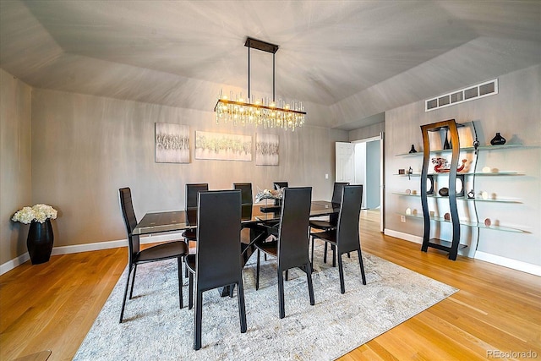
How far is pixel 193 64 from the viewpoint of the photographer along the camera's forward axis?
317cm

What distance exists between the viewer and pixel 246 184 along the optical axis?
3.57 meters

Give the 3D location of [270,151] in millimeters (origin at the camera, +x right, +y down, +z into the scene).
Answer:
(9, -639, 4945)

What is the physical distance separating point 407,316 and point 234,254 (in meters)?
1.56

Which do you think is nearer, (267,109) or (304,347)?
(304,347)

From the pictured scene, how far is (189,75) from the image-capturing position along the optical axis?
3504 millimetres

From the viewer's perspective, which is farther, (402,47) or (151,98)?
(151,98)

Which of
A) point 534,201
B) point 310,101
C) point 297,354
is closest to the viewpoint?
point 297,354

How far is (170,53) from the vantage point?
2863mm

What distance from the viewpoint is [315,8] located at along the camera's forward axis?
2.09 meters

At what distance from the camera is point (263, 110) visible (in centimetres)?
306

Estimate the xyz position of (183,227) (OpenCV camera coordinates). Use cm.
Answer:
(-76, 41, 194)

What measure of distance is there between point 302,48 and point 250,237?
2.41 meters

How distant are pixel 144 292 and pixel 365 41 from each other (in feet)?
12.1

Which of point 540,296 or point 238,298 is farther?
point 540,296

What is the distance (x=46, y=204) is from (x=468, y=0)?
567cm

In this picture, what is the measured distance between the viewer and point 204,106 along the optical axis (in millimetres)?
4195

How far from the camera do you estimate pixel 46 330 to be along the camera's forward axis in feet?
5.68

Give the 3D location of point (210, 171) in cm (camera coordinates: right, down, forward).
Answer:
(-118, -18, 440)

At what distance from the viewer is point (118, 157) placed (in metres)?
3.75

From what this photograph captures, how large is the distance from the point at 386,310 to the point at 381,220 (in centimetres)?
305

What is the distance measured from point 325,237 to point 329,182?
11.0 ft

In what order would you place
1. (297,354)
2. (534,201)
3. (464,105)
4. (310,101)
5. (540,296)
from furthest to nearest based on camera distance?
(310,101) → (464,105) → (534,201) → (540,296) → (297,354)
